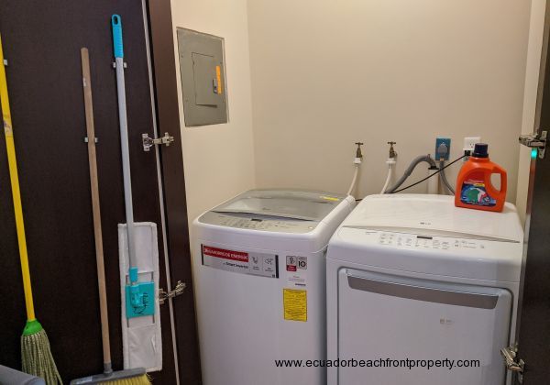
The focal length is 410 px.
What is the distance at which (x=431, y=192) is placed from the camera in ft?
6.33

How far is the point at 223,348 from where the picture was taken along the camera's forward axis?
1.66 meters

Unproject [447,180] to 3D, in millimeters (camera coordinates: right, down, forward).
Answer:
(798, -57, 1906)

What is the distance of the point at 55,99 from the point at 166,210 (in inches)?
19.9

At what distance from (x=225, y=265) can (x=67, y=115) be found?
2.43ft

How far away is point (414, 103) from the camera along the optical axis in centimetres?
190

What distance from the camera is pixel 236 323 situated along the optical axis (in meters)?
1.59

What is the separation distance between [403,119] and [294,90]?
1.86 ft

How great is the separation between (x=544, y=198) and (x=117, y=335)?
1.29 metres

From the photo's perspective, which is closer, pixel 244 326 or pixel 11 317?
pixel 11 317

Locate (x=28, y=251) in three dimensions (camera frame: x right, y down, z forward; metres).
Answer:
(-0.69, 0.17, 1.16)

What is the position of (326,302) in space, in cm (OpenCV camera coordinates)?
(18, 38, 145)

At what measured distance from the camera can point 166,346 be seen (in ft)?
5.06

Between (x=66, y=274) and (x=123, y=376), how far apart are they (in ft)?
1.24

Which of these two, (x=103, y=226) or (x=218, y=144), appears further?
(x=218, y=144)

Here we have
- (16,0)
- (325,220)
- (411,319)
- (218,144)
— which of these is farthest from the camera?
(218,144)

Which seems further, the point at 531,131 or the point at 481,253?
the point at 531,131

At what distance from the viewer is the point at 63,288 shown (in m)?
1.25

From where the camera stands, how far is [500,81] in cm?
173

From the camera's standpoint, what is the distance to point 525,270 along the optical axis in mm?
967

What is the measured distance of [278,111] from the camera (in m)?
2.19

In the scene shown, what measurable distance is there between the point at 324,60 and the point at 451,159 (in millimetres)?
760

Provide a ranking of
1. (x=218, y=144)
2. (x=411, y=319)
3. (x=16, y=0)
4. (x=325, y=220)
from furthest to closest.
(x=218, y=144) > (x=325, y=220) > (x=411, y=319) > (x=16, y=0)
